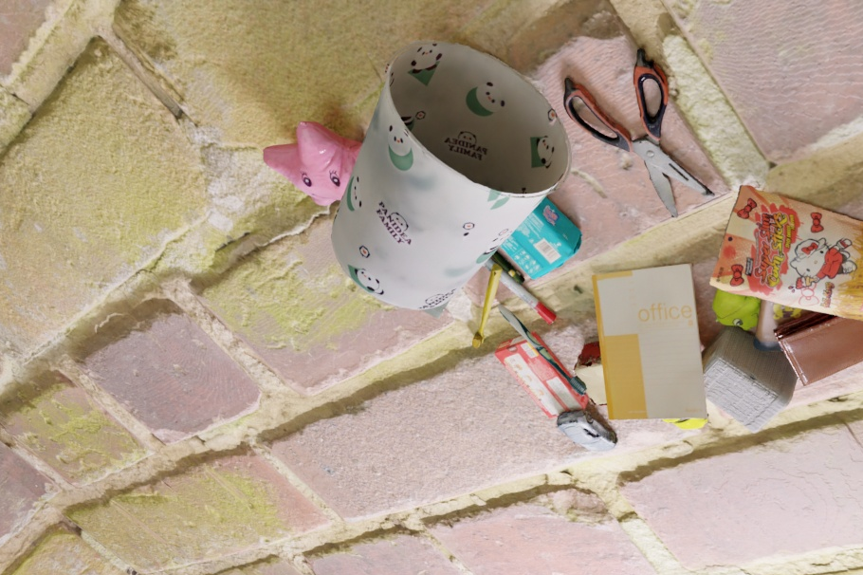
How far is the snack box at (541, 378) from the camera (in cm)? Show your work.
Edge pixels: (503, 343), (574, 411)
Physical span ~ 15.4 cm
Apparent span = sqrt((574 - 503)**2 + (411 - 343)**2) = 98 px
Focal length ~ 870 px
Depth = focal length * physical span / apparent span = 870 * 15.4 / 98 = 136.7 cm
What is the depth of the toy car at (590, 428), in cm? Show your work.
Edge pixels: (562, 412), (610, 449)
Physical span ~ 9.7 cm
Apparent span = sqrt((610 - 562)**2 + (449 - 412)**2) = 61 px
Depth = focal length * physical span / apparent span = 870 * 9.7 / 61 = 138.3 cm
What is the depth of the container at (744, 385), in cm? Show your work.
Edge pixels: (706, 348), (787, 405)
Physical span ~ 13.4 cm
Apparent span = sqrt((787 - 706)**2 + (405 - 348)**2) = 99 px
Depth = focal length * physical span / apparent span = 870 * 13.4 / 99 = 117.8 cm
